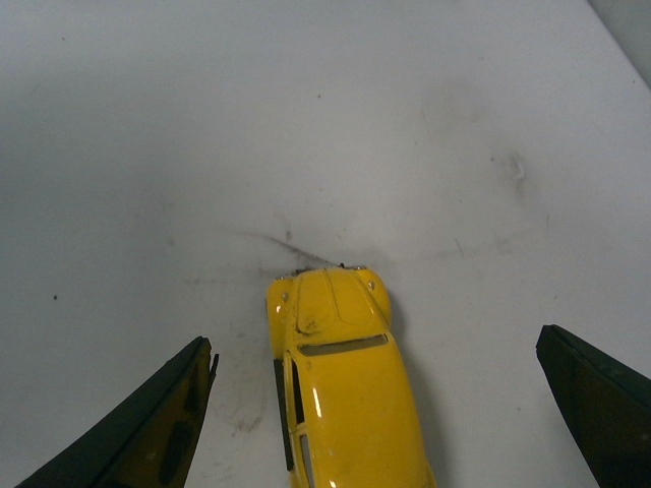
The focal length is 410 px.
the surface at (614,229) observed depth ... 20.7 centimeters
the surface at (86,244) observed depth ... 17.7 centimeters
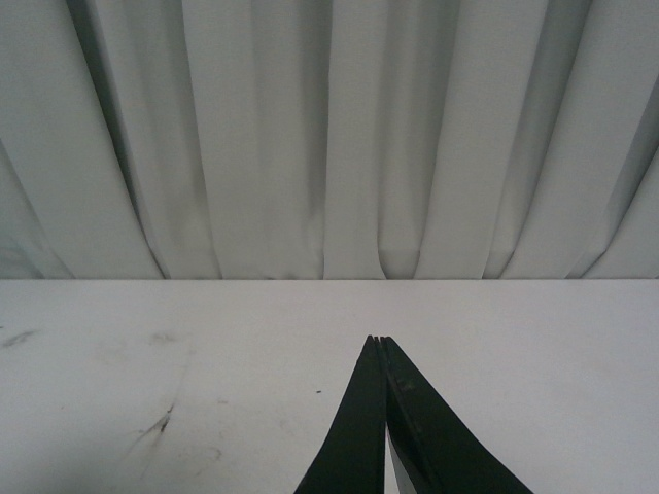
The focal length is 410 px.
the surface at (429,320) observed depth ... 51.2 centimeters
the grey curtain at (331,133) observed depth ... 43.1 centimeters
